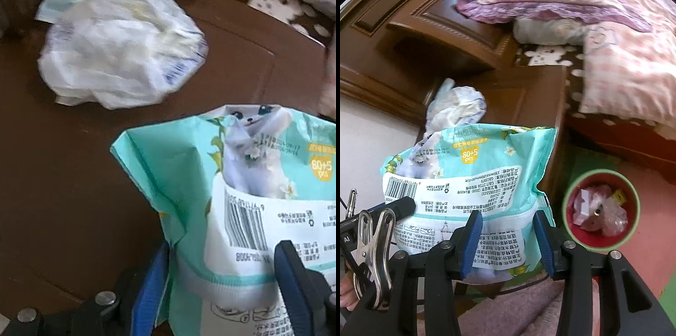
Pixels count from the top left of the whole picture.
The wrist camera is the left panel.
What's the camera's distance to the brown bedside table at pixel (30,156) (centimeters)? Estimated at 26.2 cm.
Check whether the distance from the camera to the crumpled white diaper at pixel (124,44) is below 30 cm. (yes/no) yes
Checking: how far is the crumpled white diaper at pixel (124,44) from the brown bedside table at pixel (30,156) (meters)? About 0.145 m.
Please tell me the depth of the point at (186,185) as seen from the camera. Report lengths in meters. That's 0.111 m.
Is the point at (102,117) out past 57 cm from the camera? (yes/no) no
